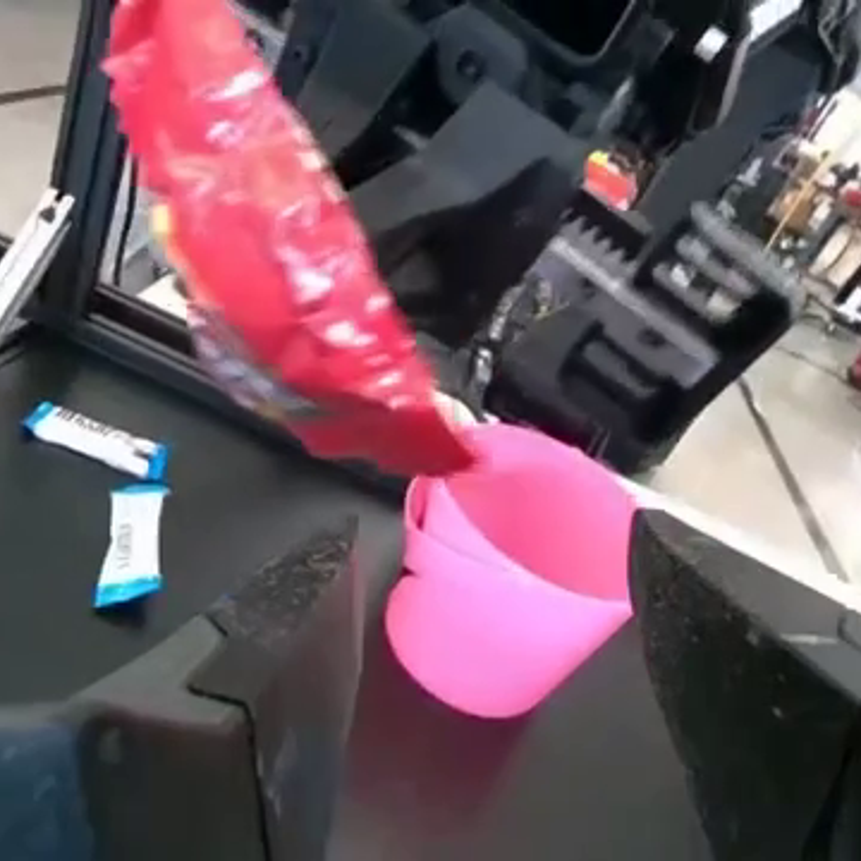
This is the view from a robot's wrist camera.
1. Where do I need to move, side to side and up and down, to be pointing at the red candy packet seen at (302, 336) in metres? Format: JSON Positive means right and up.
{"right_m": -0.024, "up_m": 0.032}
